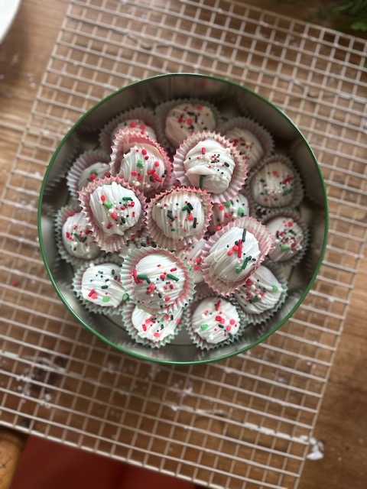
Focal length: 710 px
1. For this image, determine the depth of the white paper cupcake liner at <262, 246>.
18.0 inches
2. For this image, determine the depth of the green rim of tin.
17.5 inches
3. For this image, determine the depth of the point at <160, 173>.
18.1 inches
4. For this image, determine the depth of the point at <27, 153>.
19.7 inches
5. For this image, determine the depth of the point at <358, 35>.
20.3 inches
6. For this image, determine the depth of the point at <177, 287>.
17.7 inches
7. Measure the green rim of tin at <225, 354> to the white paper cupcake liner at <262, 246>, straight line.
2.9 inches
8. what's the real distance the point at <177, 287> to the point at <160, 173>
2.9 inches
